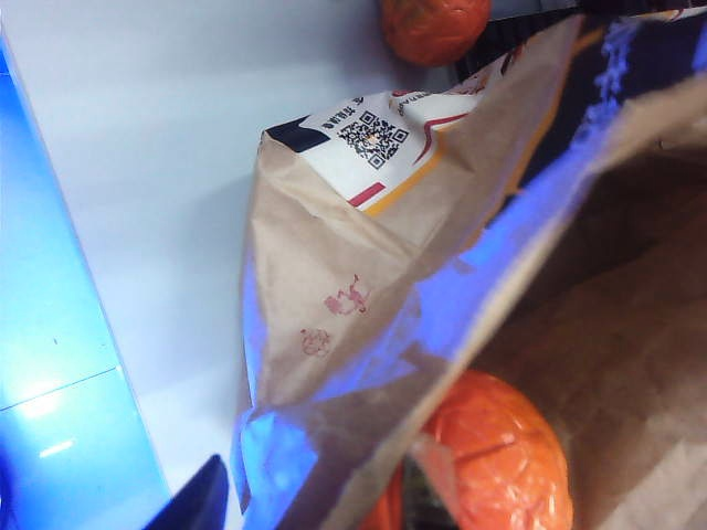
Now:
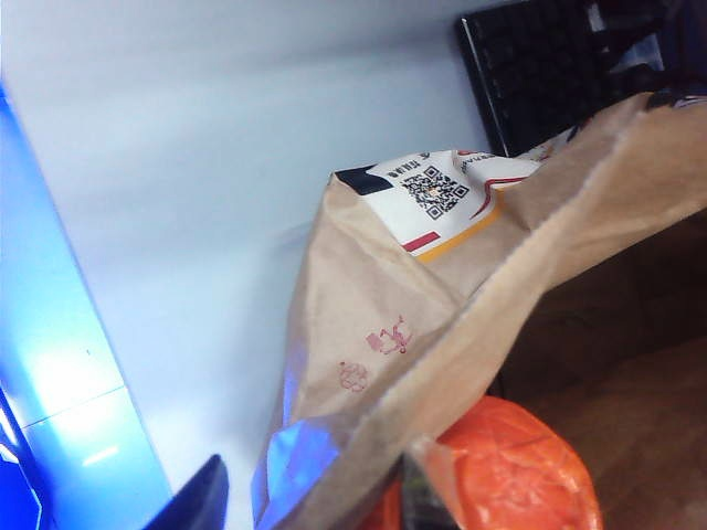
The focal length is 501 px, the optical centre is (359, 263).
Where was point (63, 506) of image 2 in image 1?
[22, 497]
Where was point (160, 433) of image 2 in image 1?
[149, 417]
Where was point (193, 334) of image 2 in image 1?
[186, 320]
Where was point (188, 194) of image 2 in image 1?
[187, 181]
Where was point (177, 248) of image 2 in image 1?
[173, 234]
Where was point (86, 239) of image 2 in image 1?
[83, 219]
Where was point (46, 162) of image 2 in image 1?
[47, 140]
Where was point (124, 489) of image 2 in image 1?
[86, 482]
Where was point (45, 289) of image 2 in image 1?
[13, 274]
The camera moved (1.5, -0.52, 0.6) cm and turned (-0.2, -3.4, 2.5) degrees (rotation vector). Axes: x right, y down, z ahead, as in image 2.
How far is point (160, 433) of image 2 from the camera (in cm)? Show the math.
In image 1: (149, 417)
Lens distortion: small
Corrected for the turn = (149, 417) rotated by (0.2, 3.4, -2.5) degrees = (190, 420)
Parallax in x = 190 - 160 = 30 px
Pixels from centre = 190 - 359 = -169 px
Depth = (focal length * move right - pixels from centre * move ahead) / parallax = (501 * 1.5 - (-169) * 0.6) / 30 = (751.5 - (-101.4)) / 30 = 852.9 / 30 = 28.4 cm
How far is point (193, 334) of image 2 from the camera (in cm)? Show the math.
In image 1: (186, 320)
Lens distortion: small
Corrected for the turn = (186, 320) rotated by (0.2, 3.4, -2.5) degrees = (221, 324)
Parallax in x = 221 - 193 = 28 px
Pixels from centre = 221 - 359 = -138 px
Depth = (focal length * move right - pixels from centre * move ahead) / parallax = (501 * 1.5 - (-138) * 0.6) / 28 = (751.5 - (-82.8)) / 28 = 834.3 / 28 = 29.8 cm
